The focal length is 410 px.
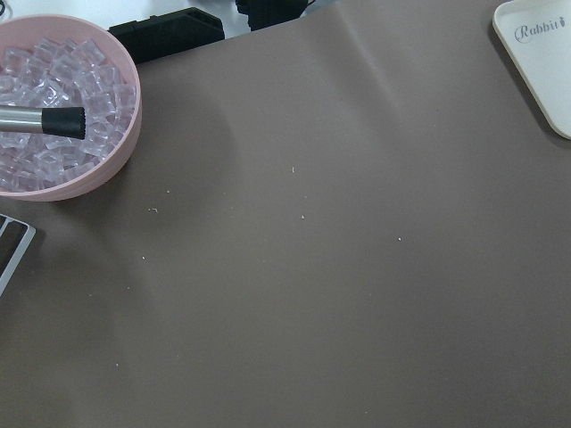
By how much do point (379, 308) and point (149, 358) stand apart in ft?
0.81

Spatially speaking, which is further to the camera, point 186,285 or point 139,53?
point 139,53

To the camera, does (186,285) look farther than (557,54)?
No

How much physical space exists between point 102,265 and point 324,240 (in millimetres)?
244

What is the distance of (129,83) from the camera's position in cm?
44.7

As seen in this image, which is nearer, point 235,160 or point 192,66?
point 235,160

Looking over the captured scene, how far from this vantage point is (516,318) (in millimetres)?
461

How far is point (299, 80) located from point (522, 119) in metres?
0.29

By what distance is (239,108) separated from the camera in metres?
0.52

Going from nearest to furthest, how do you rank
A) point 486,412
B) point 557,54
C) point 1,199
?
point 486,412
point 1,199
point 557,54

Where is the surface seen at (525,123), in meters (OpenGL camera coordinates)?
(0.311, 0.121, -0.538)

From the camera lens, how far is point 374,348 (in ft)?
1.45

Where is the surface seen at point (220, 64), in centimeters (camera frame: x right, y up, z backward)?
(-8.3, 19.5, -53.2)

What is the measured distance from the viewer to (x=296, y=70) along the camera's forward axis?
53.7cm

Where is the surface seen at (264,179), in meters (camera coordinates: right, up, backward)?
(-0.025, 0.043, -0.489)

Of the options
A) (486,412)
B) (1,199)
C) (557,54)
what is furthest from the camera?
(557,54)

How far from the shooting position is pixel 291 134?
1.671ft

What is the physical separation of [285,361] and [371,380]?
91 mm

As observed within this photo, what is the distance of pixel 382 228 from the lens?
0.48m

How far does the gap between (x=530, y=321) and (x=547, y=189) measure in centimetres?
16.7

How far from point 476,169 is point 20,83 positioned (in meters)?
0.53

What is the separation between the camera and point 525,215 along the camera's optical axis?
499mm

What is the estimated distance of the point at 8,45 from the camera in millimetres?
436
